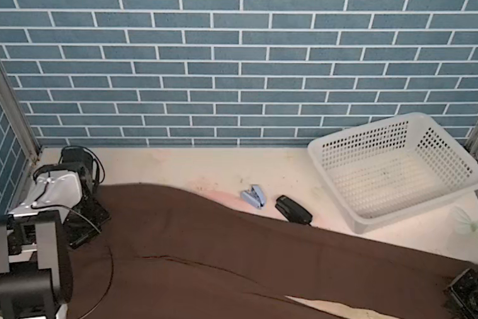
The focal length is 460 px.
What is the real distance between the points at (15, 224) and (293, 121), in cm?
76.8
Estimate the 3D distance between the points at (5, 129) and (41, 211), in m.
0.65
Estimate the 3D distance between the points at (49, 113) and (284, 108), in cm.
59.7
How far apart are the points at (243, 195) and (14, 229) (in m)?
0.58
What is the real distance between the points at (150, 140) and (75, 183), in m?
0.51
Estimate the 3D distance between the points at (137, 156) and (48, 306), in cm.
66.6
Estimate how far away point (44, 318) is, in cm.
60.4
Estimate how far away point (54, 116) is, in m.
1.20
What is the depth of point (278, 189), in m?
1.14
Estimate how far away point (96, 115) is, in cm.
119.4
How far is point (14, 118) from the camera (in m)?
1.17
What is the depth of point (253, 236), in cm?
108.7
